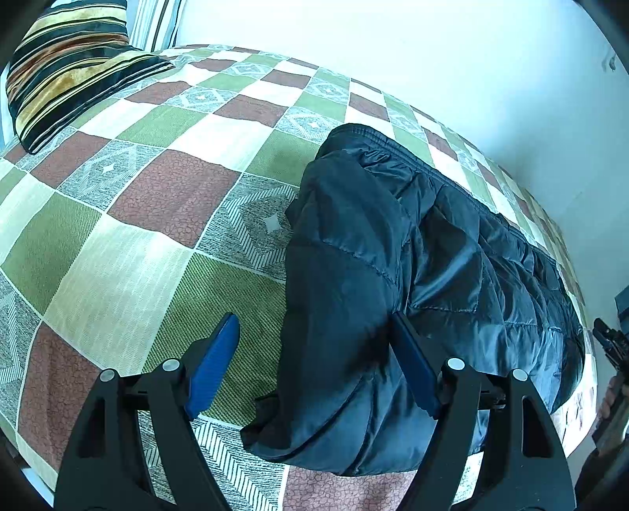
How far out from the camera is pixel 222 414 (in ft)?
0.37

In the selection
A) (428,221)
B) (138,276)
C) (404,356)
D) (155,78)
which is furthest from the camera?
(155,78)

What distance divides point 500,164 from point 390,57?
578 millimetres

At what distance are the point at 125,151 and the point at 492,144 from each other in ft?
3.39

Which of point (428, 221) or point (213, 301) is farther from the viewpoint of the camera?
point (428, 221)

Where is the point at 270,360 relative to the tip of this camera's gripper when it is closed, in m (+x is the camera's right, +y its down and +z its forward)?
(-0.028, 0.032, 0.011)

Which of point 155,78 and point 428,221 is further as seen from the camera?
point 155,78

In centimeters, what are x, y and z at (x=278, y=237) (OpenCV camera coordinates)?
(-3.0, -1.4, 19.9)

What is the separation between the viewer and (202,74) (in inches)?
14.48

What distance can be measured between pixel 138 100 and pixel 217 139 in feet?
0.71

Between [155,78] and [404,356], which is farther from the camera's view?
[155,78]

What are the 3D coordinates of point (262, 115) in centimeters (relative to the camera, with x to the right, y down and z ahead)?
(-7.7, -20.8, 31.3)

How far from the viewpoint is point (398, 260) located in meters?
0.14

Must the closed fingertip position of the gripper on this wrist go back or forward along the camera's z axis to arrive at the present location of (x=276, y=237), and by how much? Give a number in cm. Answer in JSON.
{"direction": "forward", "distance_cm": 6.8}

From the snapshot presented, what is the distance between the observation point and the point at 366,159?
19.4 centimetres

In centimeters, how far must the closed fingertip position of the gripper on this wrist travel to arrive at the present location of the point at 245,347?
5.1

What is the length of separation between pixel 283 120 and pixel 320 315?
0.31m

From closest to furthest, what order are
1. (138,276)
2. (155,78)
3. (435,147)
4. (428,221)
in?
(138,276) < (428,221) < (155,78) < (435,147)

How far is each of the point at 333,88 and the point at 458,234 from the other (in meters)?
0.49

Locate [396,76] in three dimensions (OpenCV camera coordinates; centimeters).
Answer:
(26.0, -56.5, 58.2)

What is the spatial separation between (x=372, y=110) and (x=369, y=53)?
30.9 cm

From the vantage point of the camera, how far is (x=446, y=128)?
2.035ft

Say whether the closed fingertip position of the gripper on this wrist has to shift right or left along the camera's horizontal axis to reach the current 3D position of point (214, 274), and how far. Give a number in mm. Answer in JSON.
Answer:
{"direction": "left", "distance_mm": 70}

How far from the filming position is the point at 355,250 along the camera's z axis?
12.7 cm

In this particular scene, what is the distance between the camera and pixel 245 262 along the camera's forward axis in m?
0.17

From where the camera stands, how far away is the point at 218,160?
9.05 inches

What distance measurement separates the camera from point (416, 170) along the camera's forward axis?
216 millimetres
